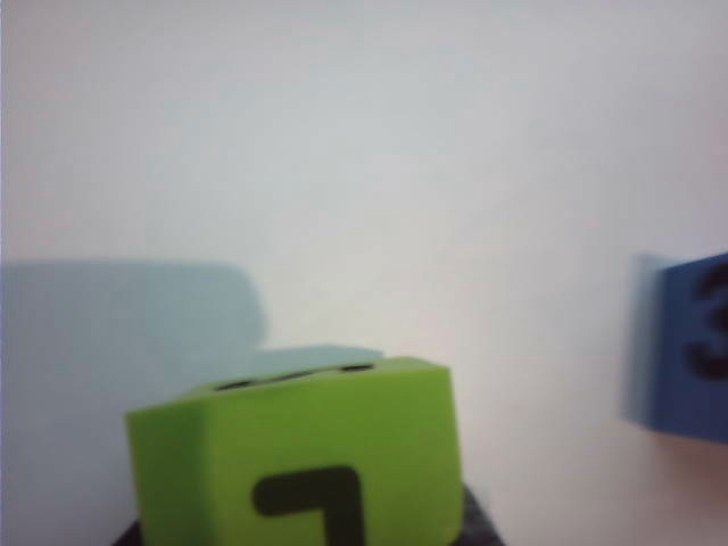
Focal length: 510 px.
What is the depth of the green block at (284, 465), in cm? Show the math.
Actual size ≈ 4.9 cm
Opposite edges: (136, 480), (456, 448)
Apparent size = √((456 − 136)² + (480 − 448)²) = 322 px
Depth = focal length × actual size / apparent size = 510 × 4.9 / 322 = 7.8 cm
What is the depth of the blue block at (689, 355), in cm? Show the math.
Actual size ≈ 4.8 cm
Opposite edges: (689, 263), (689, 436)
Apparent size = 436 − 263 = 173 px
Depth = focal length × actual size / apparent size = 510 × 4.8 / 173 = 14.2 cm
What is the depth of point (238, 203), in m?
0.150
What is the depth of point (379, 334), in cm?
15.1
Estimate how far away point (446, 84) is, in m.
0.164
